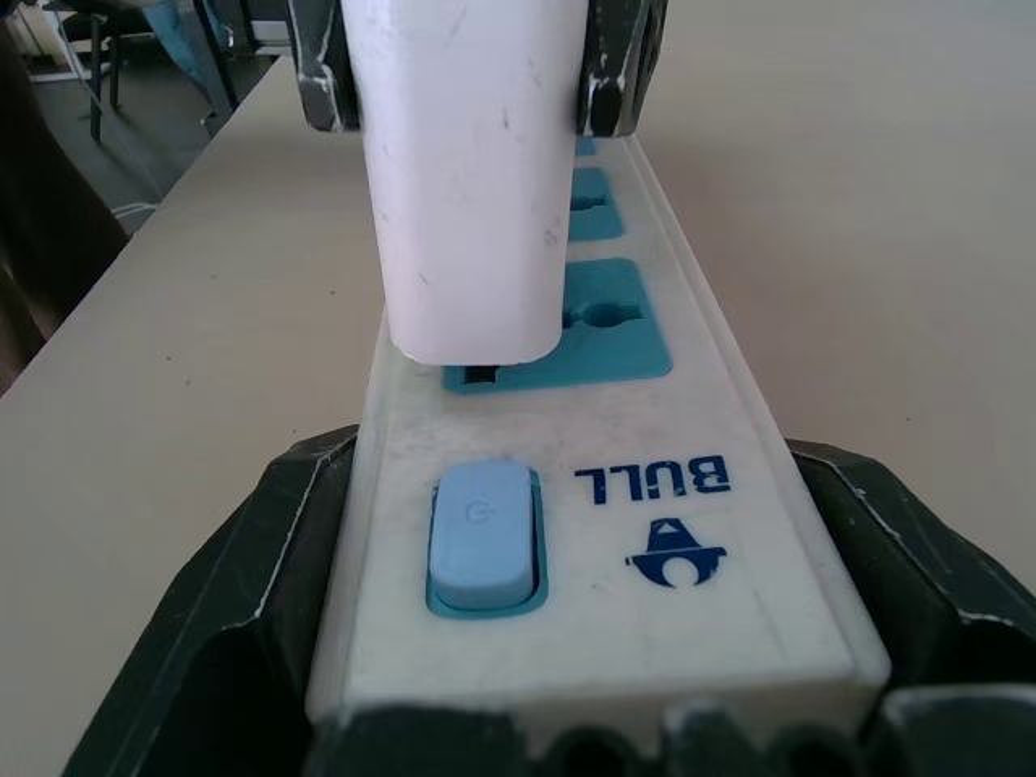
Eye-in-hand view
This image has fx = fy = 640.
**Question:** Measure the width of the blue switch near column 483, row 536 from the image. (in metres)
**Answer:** about 0.011 metres

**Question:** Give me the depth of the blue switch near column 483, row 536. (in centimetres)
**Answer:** about 6.8 centimetres

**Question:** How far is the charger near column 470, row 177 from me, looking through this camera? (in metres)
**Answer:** about 0.068 metres

